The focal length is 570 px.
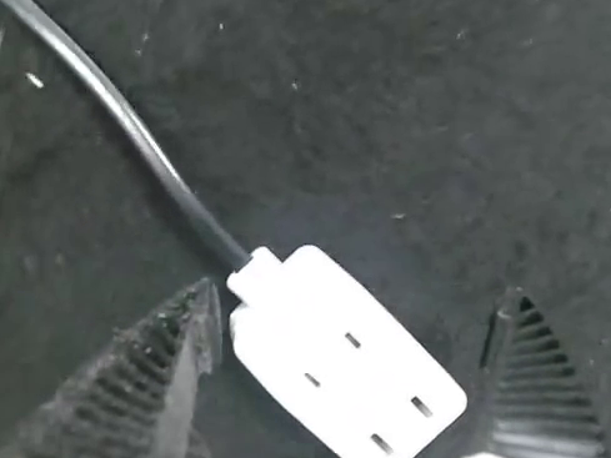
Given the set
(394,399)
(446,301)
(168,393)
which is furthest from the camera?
(446,301)

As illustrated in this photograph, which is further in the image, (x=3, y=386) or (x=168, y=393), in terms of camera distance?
(x=3, y=386)

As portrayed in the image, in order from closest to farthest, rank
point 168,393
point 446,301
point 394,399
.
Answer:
point 168,393, point 394,399, point 446,301

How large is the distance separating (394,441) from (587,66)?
0.310 feet

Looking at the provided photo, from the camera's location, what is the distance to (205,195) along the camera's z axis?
12.5 centimetres

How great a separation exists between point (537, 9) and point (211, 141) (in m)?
0.078

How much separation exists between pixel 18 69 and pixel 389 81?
3.10 inches

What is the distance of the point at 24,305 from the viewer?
12.3 centimetres

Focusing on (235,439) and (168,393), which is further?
(235,439)

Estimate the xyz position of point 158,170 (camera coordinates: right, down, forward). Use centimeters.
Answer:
(-3.2, -1.3, 12.2)

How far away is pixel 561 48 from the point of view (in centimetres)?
13.3

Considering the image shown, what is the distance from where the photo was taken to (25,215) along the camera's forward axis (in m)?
0.119

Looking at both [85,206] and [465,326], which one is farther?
[465,326]

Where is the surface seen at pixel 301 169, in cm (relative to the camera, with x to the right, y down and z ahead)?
(-0.1, -1.4, 12.8)

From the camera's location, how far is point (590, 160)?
0.457ft

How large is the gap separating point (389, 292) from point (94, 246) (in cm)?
6.9

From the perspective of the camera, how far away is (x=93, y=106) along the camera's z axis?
0.117m

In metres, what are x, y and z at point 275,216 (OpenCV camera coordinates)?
(-0.007, -0.003, 0.129)

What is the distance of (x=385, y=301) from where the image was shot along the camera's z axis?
137 millimetres

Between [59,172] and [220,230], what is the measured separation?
0.037 m

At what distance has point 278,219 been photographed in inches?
5.08

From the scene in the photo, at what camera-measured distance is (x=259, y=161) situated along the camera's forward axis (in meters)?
0.126

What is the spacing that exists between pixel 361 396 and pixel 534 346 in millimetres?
35
